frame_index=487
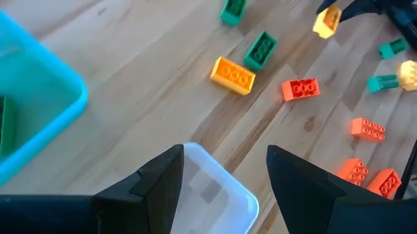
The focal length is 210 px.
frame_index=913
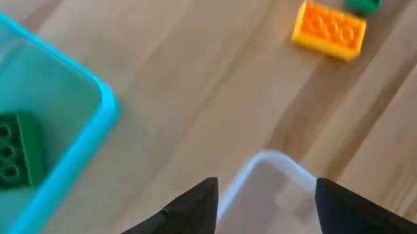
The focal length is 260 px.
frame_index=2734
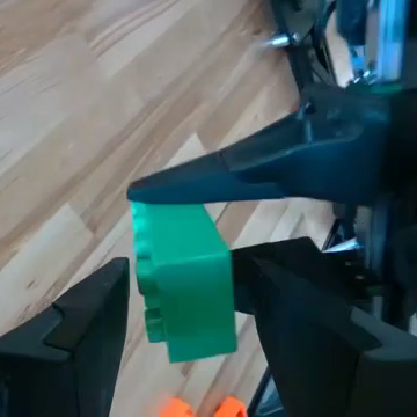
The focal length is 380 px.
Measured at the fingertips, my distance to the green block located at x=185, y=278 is 1.5 centimeters.
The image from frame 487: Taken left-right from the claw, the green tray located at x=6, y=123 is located 23.2 centimeters to the left.
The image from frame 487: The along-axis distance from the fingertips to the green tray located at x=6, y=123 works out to 11.4 centimeters.
